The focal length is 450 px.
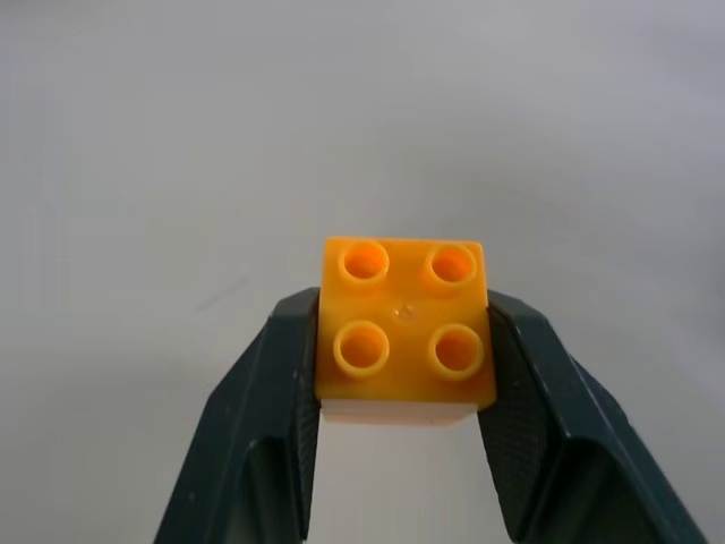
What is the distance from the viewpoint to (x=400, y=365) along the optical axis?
0.08 meters

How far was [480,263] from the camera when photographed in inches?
3.54

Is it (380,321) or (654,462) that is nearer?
(654,462)

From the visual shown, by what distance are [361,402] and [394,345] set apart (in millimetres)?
12

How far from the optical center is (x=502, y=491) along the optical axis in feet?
0.25

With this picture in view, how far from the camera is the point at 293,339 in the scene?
72mm

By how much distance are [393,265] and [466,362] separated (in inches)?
0.92

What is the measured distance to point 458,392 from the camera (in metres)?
0.08

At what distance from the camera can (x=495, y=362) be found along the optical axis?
8.1cm

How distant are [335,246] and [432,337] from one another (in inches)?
1.07

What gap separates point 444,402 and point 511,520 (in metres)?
0.02

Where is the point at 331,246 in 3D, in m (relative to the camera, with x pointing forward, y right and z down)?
(0.092, -0.006, -0.006)

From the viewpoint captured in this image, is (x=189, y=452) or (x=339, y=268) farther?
(x=339, y=268)

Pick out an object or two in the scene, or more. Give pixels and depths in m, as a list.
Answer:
- orange cube (406, 328): 0.084 m

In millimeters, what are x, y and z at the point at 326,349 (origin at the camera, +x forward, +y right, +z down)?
(82, -7, 14)

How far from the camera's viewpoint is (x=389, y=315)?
0.09m

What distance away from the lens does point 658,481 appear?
0.06 m
